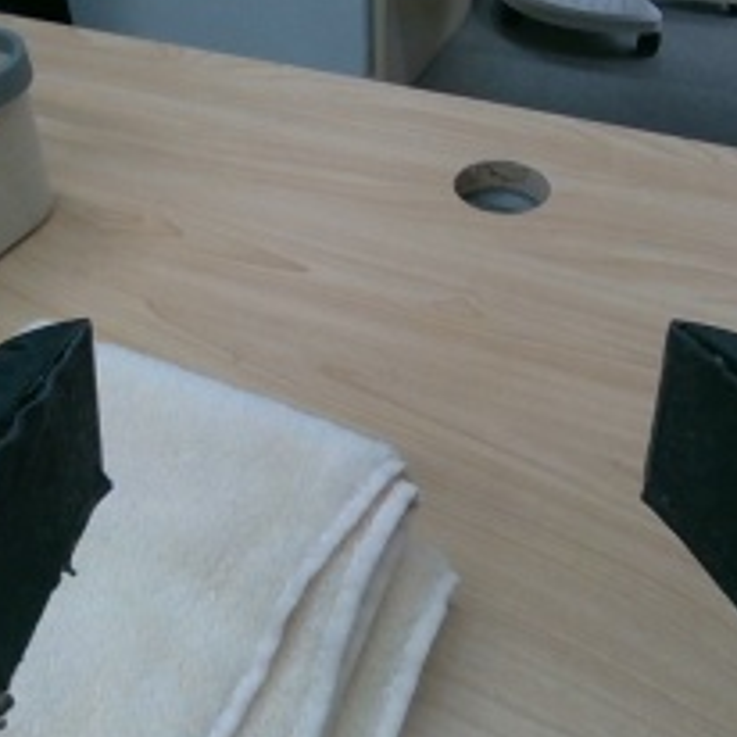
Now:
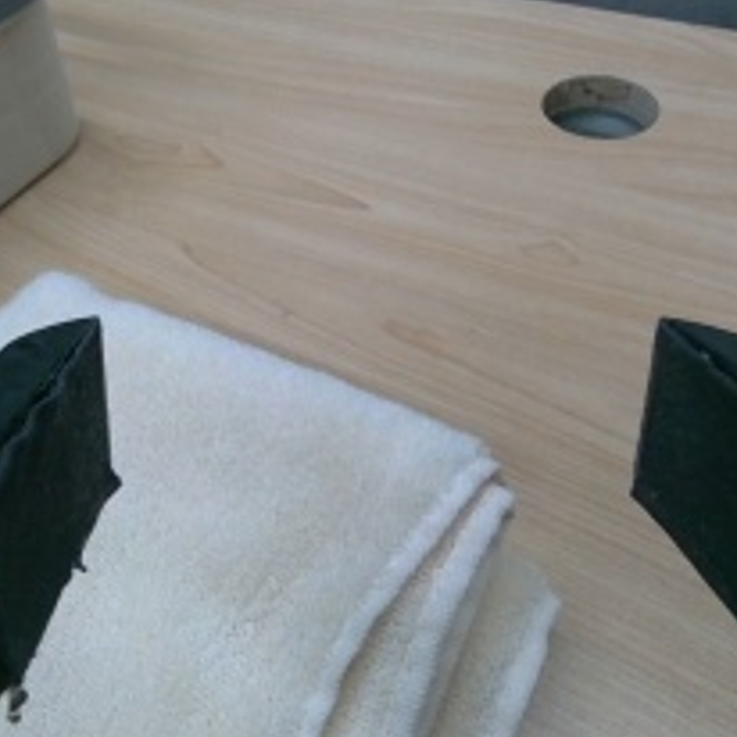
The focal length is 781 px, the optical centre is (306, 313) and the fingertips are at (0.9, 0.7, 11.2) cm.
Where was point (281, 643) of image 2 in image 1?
[236, 605]
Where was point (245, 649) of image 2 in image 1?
[207, 610]
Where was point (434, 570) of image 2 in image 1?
[355, 543]
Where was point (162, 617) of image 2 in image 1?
[141, 588]
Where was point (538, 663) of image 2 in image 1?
[438, 621]
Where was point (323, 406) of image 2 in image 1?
[269, 422]
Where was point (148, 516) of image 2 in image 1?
[128, 511]
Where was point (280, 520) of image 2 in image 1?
[236, 510]
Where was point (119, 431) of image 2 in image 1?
[107, 439]
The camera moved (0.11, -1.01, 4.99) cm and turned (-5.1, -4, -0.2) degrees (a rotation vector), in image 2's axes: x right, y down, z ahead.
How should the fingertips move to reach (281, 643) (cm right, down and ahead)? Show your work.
In image 1: (236, 605)
Lens distortion: small
Corrected for the turn = (236, 605) rotated by (5.1, 4, 0.2) degrees = (291, 527)
Disparity in y = 527 − 643 = -116 px
Pixels from centre = 527 − 313 = 214 px
Depth = (focal length × move down − pixels from centre × move ahead) / disparity = (781 × (-1.01) − 214 × 4.99) / (-116) = (-788.81 − 1067.86) / (-116) = -1856.67 / (-116) = 16.0 cm
Right of the camera = (x − centre x) × depth / focal length = (281 − 306) × 16.0 / 781 = -0.5 cm
Down from the camera = (y − centre y) × depth / focal length = (643 − 313) × 16.0 / 781 = 6.8 cm
From the fingertips = (right, down, depth) − fingertips = (-0.5, 6.8, 16.0) − (0.9, 0.7, 11.2) = (-1.4, 6.1, 4.8) cm
Between the fingers? no
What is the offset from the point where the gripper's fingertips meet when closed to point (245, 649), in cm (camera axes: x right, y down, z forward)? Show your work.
In image 1: (207, 610)
Lens distortion: small
Corrected for the turn = (207, 610) rotated by (5.1, 4, 0.2) degrees = (263, 531)
Disparity in y = 531 − 649 = -118 px
Pixels from centre = 531 − 313 = 218 px
Depth = (focal length × move down − pixels from centre × move ahead) / disparity = (781 × (-1.01) − 218 × 4.99) / (-118) = (-788.81 − 1087.82) / (-118) = -1876.63 / (-118) = 15.9 cm
Right of the camera = (x − centre x) × depth / focal length = (245 − 306) × 15.9 / 781 = -1.2 cm
Down from the camera = (y − centre y) × depth / focal length = (649 − 313) × 15.9 / 781 = 6.8 cm
From the fingertips = (right, down, depth) − fingertips = (-1.2, 6.8, 15.9) − (0.9, 0.7, 11.2) = (-2.1, 6.1, 4.7) cm
Between the fingers? no
